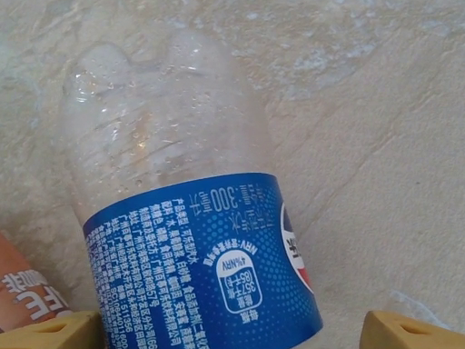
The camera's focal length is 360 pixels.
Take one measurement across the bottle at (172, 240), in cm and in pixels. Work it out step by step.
Real size ≈ 5.0 cm
Edges: (90, 258), (288, 217)
Apparent size = √((288 - 90)² + (258 - 217)²) = 202 px
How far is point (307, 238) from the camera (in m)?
0.129
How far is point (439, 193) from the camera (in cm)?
12.3
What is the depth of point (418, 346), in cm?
7.1
